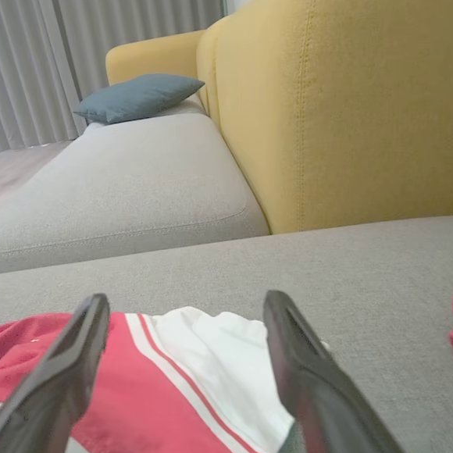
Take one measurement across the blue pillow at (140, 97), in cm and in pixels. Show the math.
Real span ≈ 52.8 cm
Edge pixels: (84, 116), (195, 79)
Apparent span = √((195 − 84)² + (116 − 79)²) = 117 px
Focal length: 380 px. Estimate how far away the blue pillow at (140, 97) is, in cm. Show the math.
Depth = focal length × real span / apparent span = 380 × 52.8 / 117 = 171.5 cm
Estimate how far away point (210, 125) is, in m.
1.30
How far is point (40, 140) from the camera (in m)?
3.69
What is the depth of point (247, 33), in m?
0.73
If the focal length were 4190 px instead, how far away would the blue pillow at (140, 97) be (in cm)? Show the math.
Depth = focal length × real span / apparent span = 4190 × 52.8 / 117 = 1890.9 cm
